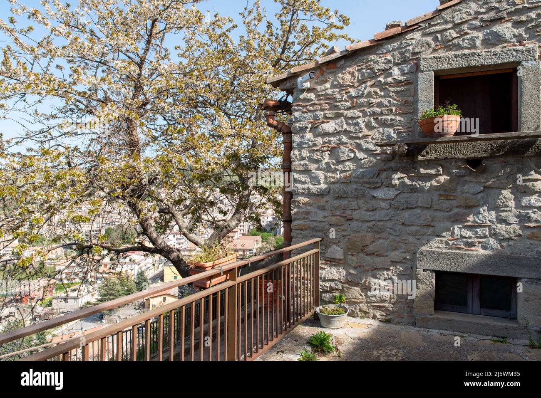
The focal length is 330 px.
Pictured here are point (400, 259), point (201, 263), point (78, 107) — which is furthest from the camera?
point (78, 107)

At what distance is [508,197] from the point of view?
130 inches

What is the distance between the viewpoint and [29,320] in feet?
20.6

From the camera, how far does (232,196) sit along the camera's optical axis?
8.50 metres

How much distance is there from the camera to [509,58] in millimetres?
3309

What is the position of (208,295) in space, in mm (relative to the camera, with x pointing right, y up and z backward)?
(-408, -630, -2168)

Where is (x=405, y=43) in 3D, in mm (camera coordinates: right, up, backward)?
(1509, 1735, -3697)

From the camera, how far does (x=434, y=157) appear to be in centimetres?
350

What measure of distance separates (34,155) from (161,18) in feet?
14.8

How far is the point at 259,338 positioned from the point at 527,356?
242 cm

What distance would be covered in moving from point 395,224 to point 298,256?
3.88ft

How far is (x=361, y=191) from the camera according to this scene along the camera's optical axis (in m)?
3.81

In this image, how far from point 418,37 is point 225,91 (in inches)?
241

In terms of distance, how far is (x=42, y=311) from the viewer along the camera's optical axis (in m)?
6.64

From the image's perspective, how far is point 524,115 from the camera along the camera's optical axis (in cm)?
328

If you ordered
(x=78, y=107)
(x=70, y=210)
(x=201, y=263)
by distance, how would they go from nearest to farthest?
(x=201, y=263)
(x=70, y=210)
(x=78, y=107)

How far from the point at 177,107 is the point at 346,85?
4755mm

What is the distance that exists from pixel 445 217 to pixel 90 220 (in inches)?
217

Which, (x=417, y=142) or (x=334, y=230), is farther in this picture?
(x=334, y=230)

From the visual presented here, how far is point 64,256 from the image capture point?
22.6 ft

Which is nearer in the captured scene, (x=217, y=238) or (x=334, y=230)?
(x=334, y=230)

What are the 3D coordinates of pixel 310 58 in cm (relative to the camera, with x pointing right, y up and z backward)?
(122, 434, -1018)

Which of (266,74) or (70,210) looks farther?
(266,74)
